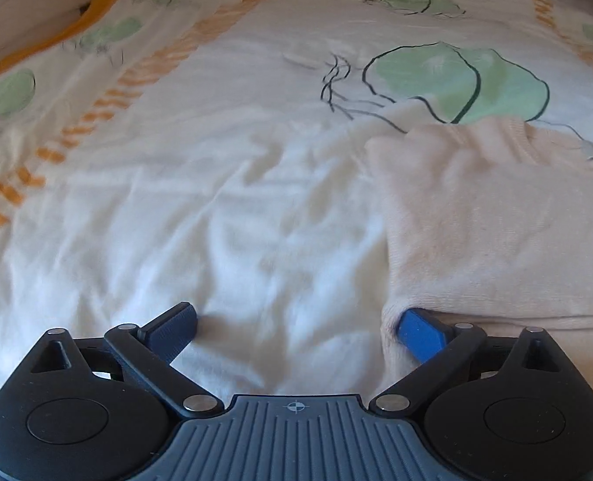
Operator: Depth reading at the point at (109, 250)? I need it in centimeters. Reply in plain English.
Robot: Maybe 17.4 centimeters.
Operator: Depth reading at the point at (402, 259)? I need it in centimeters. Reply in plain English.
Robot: Maybe 14.3 centimeters.
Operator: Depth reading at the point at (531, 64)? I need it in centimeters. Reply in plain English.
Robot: Maybe 32.8 centimeters.
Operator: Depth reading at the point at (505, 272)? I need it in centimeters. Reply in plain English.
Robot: Maybe 13.3 centimeters.
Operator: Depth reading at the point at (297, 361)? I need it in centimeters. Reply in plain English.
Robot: Maybe 12.6 centimeters.
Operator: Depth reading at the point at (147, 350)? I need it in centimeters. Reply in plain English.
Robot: Maybe 8.0 centimeters.
